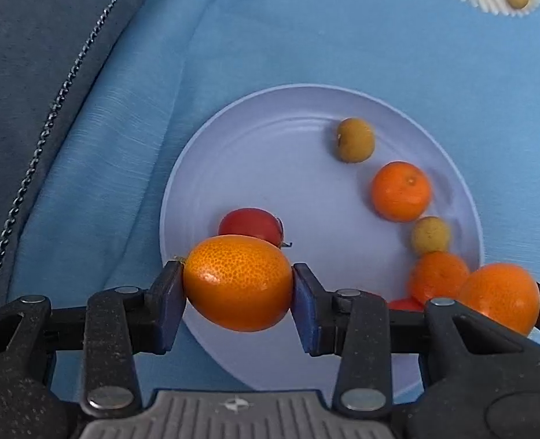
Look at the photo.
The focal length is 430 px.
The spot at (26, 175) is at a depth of 198 millimetres.
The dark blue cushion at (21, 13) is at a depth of 160 millimetres.
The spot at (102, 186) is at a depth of 231 millimetres.
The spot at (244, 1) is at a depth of 302 millimetres.
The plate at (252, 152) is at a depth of 254 millimetres.
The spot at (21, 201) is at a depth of 198 millimetres.
